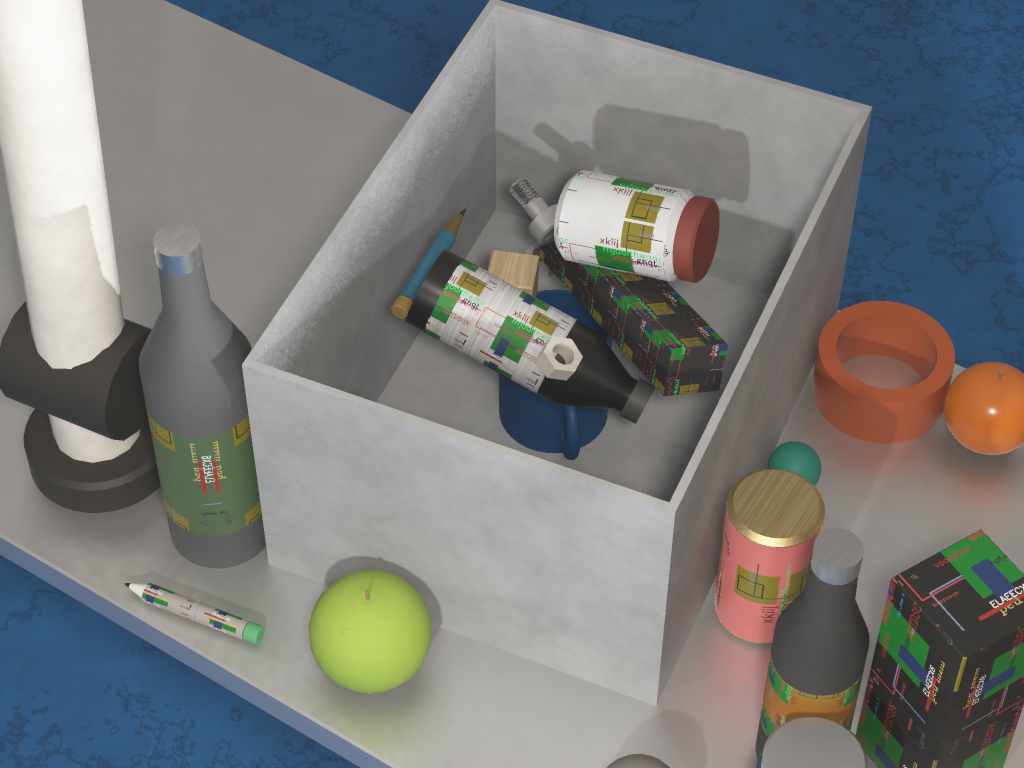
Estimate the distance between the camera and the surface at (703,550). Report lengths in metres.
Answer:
~1.52 m
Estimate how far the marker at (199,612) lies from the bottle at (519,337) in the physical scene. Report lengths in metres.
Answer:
~0.30 m
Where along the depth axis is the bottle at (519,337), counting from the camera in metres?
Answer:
~1.55 m
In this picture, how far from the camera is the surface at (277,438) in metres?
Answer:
~1.49 m
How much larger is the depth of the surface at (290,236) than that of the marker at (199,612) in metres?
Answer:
~0.26 m
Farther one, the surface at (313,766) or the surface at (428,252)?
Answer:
the surface at (313,766)
